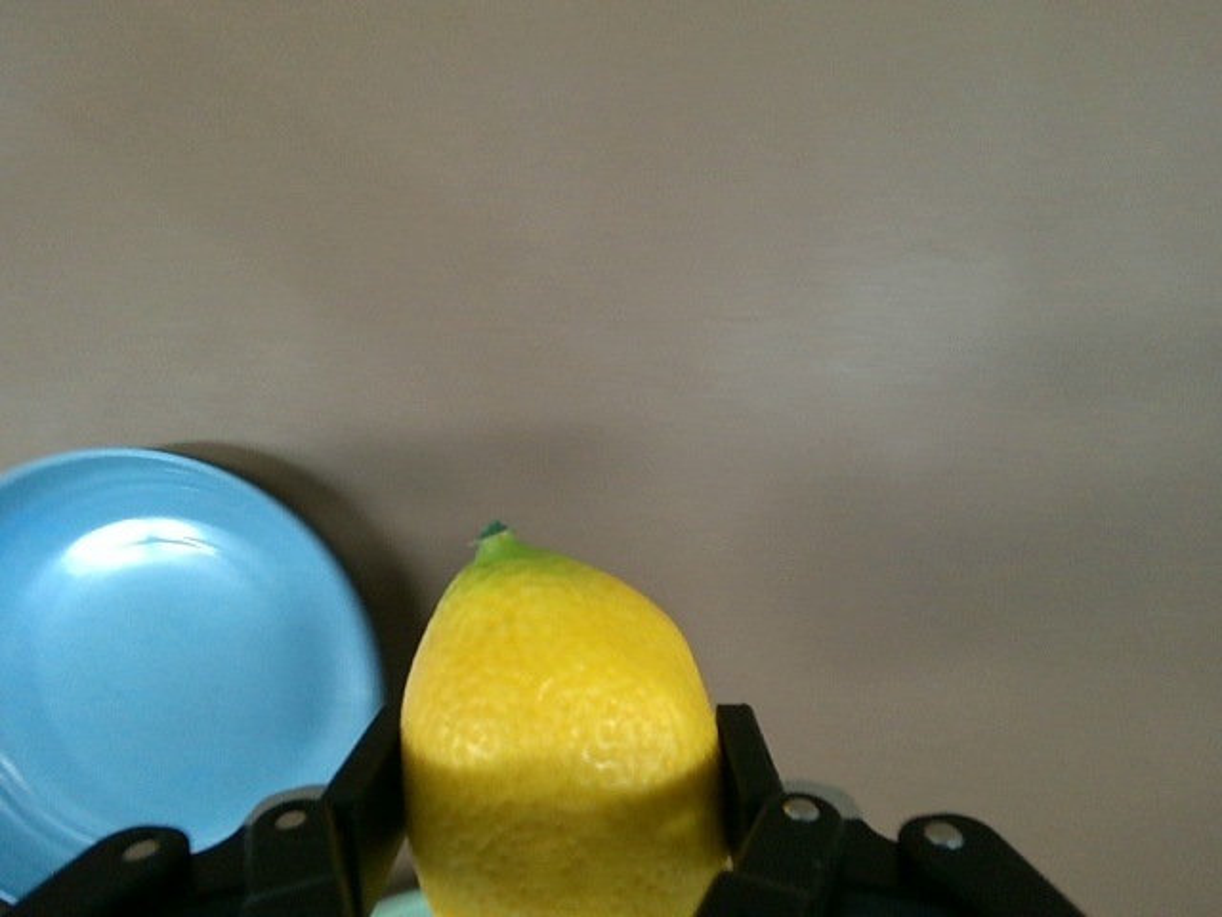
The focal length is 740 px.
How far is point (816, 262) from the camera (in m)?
0.30
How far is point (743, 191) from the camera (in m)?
0.29
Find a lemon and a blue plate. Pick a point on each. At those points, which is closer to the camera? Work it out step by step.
Lemon: pixel (560, 736), depth ≈ 12.0 cm
Blue plate: pixel (172, 661), depth ≈ 30.0 cm
Compare the depths: 12.0 < 30.0
Answer: lemon
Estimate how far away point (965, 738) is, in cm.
31.2
